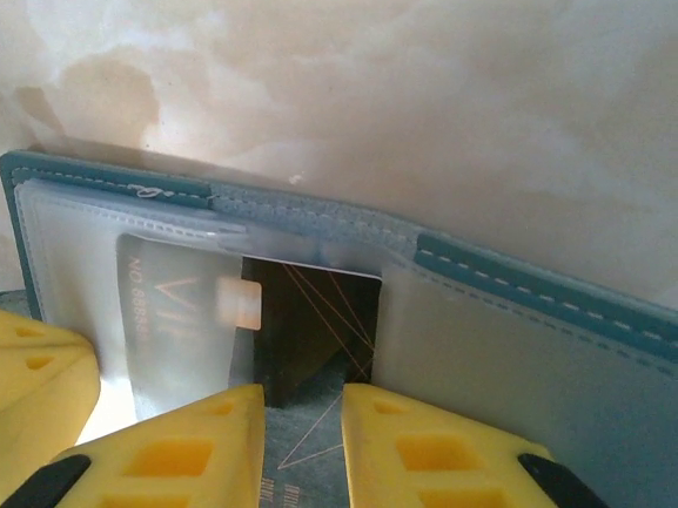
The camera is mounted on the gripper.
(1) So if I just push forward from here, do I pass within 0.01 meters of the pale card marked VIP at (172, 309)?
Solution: no
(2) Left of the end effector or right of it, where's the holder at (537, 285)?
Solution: right
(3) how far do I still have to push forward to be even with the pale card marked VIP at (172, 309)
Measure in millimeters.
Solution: 11
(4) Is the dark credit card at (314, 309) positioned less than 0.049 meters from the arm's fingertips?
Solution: yes
